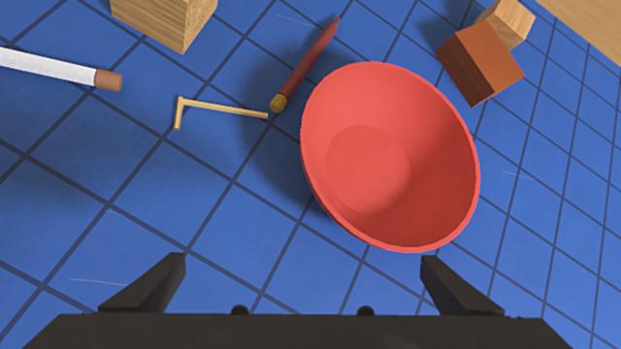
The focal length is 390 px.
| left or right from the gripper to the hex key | Left |
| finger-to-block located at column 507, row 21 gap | 277 mm |
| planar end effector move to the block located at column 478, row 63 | 133 mm right, 87 mm up |
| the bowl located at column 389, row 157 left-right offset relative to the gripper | 58 mm right |
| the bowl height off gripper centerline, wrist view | 22 mm up |
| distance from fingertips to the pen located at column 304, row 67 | 151 mm |
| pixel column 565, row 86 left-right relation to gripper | Right |
